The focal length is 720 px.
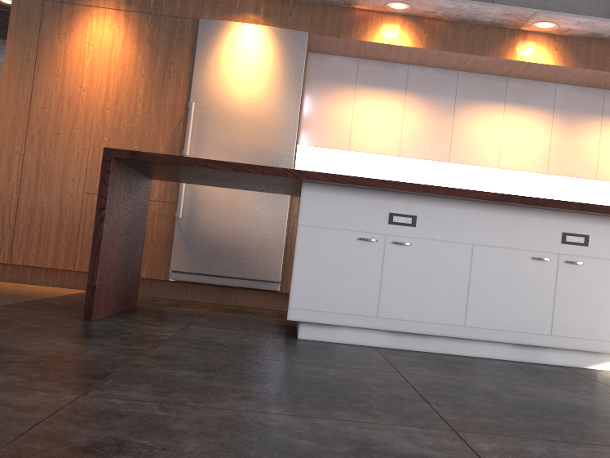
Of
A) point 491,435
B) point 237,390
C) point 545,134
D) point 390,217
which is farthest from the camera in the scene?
point 545,134

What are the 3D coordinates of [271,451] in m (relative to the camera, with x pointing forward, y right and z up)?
(1.72, -0.08, -0.53)

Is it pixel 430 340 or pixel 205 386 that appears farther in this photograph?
pixel 430 340

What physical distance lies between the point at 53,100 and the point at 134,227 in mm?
2107

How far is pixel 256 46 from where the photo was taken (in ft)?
20.6

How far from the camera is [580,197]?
7142 millimetres

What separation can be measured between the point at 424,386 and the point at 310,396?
0.66 metres

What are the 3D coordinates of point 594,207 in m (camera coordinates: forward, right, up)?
(4.10, 1.67, 0.12)

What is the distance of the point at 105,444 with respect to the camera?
1635 mm

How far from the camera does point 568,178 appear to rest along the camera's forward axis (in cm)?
700

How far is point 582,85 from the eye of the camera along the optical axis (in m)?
6.91

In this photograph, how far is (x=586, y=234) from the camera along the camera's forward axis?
4208 mm

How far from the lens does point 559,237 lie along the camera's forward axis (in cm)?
421

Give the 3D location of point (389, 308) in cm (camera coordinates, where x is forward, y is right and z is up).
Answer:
(417, 49, -46)

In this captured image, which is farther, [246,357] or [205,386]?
[246,357]

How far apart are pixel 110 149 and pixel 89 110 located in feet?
8.01

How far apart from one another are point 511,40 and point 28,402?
556cm

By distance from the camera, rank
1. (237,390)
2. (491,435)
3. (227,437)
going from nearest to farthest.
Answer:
1. (227,437)
2. (491,435)
3. (237,390)

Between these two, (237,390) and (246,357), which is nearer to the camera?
(237,390)

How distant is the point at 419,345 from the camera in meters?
4.22

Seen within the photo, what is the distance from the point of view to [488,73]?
22.7ft

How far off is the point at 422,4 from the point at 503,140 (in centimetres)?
162

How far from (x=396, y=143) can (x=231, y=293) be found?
2.13 metres
